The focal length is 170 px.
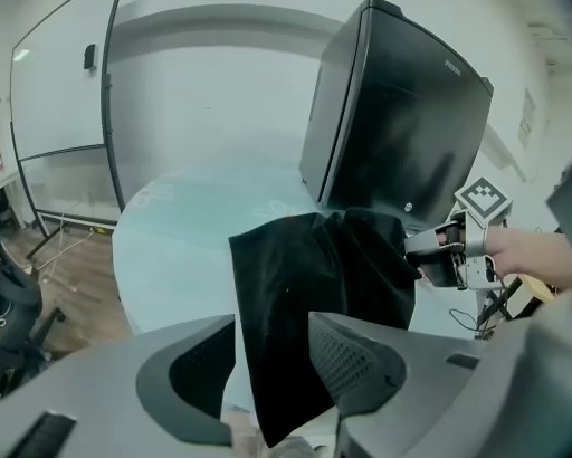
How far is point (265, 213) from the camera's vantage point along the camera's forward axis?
14.33 inches

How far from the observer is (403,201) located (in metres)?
0.354

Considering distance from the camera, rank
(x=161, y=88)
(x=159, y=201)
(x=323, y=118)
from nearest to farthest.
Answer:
(x=159, y=201)
(x=323, y=118)
(x=161, y=88)

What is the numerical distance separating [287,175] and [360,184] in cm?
34.7

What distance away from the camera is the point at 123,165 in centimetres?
78.7

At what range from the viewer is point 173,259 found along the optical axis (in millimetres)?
209

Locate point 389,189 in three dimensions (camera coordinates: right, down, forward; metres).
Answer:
(0.228, -0.087, 0.338)

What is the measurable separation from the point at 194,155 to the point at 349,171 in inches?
33.96

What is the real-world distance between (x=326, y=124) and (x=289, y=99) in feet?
1.709

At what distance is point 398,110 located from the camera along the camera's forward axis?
251 millimetres

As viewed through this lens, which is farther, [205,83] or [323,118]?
[205,83]

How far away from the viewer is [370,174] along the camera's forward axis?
0.323 m

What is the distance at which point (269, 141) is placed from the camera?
82.1 cm

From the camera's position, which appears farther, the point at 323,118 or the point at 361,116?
the point at 323,118

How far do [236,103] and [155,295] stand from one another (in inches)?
35.51

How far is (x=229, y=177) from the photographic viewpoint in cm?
51.8

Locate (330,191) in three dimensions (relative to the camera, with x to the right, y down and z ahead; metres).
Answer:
(0.094, -0.079, 0.348)

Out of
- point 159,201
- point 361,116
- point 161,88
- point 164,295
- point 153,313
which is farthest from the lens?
point 161,88

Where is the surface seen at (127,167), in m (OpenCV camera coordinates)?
(-1.019, -0.413, 0.797)

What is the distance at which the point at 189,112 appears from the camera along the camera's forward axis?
699 mm

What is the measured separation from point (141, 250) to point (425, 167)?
56.6 cm

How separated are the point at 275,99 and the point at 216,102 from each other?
0.300m
